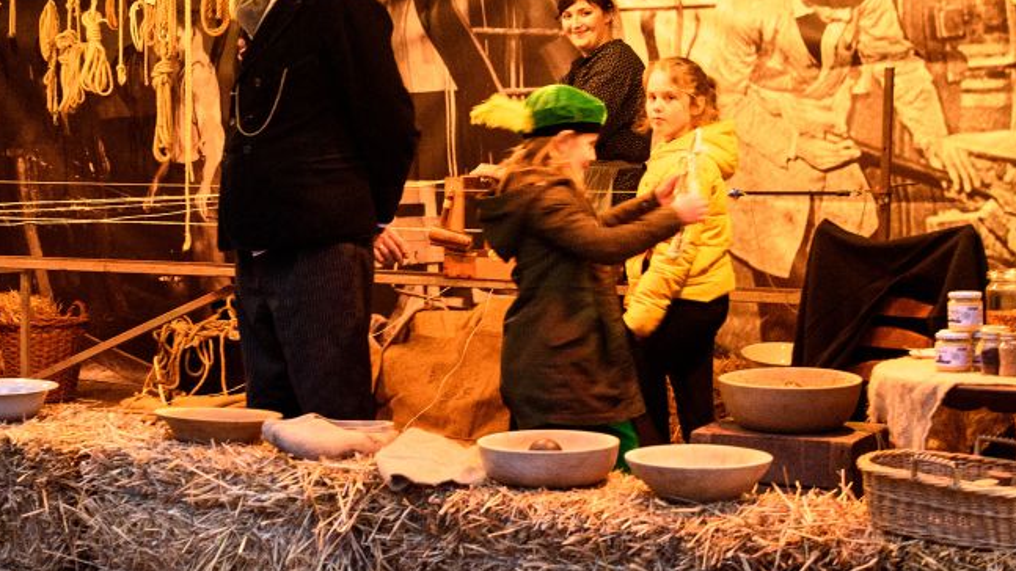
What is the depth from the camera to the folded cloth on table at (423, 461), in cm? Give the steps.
Edges: (375, 453), (486, 473)
Physical size across the view ≈ 26.7 cm
Size in the image = √((486 − 375)² + (473 − 453)²) = 113 px
Focal length ≈ 1630 px
Depth = focal length × physical size ÷ size in the image = 1630 × 26.7 ÷ 113 = 385.1 cm
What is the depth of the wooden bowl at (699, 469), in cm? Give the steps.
Edges: (625, 459), (774, 459)
Physical size across the view ≈ 32.7 cm
Size in the image = 774 − 625 = 149 px
Depth = focal length × physical size ÷ size in the image = 1630 × 32.7 ÷ 149 = 357.7 cm
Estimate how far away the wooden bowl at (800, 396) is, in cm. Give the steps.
Edges: (718, 391), (864, 391)
Physical size across the view ≈ 35.4 cm
Size in the image = 864 − 718 = 146 px
Depth = focal length × physical size ÷ size in the image = 1630 × 35.4 ÷ 146 = 395.2 cm
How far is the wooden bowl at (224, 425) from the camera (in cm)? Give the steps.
Edges: (156, 415), (280, 415)
Physical size across the view ≈ 32.9 cm
Size in the image = 280 − 156 = 124 px
Depth = focal length × physical size ÷ size in the image = 1630 × 32.9 ÷ 124 = 432.5 cm
